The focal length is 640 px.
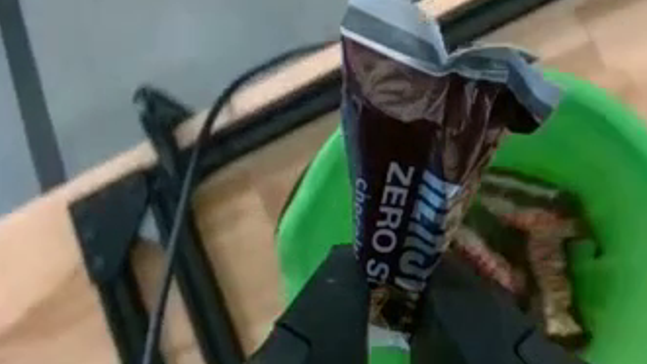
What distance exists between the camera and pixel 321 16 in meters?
1.343

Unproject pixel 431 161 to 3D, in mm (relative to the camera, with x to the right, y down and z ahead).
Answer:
(14, -3, 82)

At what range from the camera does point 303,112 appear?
16.44 inches

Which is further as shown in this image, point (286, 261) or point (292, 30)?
point (292, 30)

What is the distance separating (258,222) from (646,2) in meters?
0.278

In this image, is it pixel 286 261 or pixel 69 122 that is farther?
pixel 69 122

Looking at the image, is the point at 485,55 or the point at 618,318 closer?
the point at 485,55

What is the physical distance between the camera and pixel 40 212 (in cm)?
46.2

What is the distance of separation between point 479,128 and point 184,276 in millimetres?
363

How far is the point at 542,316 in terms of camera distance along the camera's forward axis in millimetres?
332

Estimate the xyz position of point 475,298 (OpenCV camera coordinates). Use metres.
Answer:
(0.020, 0.015, 0.085)

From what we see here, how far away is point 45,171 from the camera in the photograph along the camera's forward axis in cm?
147.7

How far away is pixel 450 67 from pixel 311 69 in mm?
349

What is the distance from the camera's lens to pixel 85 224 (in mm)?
434

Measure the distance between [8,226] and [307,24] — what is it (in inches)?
38.35

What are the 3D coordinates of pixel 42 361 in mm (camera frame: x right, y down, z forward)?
(-197, 125, 446)

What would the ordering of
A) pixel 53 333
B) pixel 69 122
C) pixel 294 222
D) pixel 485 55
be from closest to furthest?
pixel 485 55 < pixel 294 222 < pixel 53 333 < pixel 69 122

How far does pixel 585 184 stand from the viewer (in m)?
0.307

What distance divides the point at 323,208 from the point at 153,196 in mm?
180

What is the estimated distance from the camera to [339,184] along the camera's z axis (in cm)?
28.6

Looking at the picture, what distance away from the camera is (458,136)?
8.0cm

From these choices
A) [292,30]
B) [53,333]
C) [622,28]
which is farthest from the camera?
[292,30]

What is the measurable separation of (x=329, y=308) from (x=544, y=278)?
0.289m
